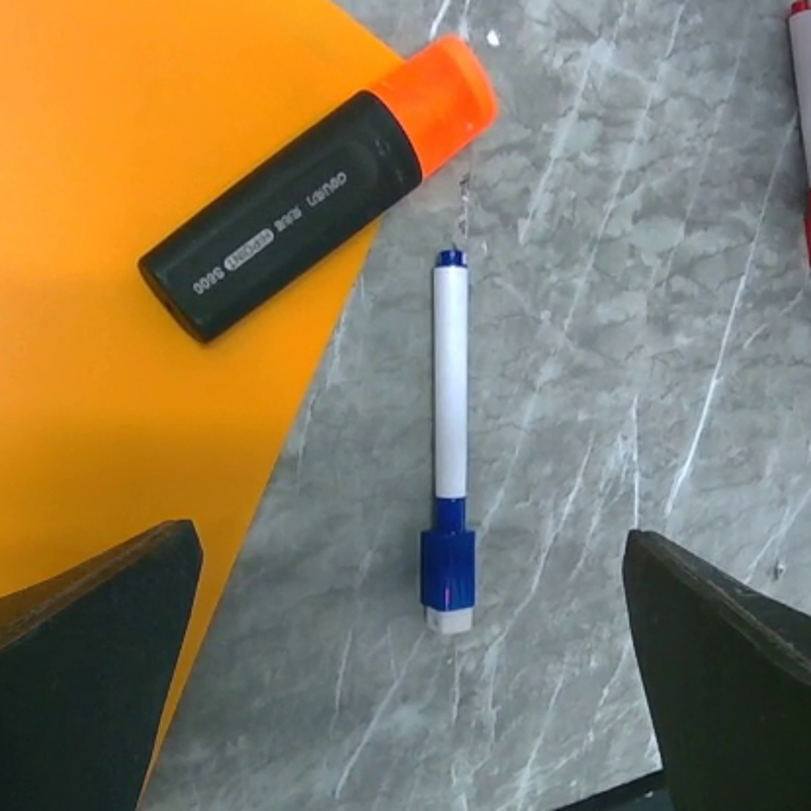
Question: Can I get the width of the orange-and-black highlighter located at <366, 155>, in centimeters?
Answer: roughly 2.6 cm

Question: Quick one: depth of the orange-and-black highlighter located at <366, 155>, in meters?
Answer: roughly 0.190 m

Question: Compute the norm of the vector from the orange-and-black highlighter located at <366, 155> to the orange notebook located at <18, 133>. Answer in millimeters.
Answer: roughly 77 mm

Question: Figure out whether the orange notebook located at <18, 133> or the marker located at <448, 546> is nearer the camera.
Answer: the orange notebook

